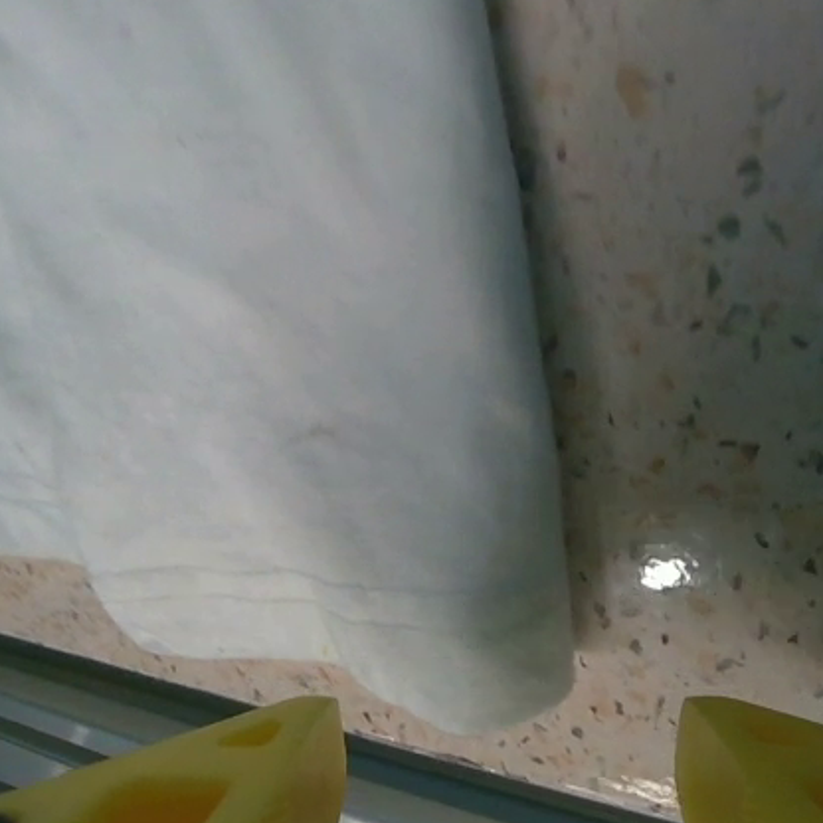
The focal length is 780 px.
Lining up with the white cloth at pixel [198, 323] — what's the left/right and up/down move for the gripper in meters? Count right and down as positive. -0.055, -0.031
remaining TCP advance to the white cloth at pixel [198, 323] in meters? 0.064
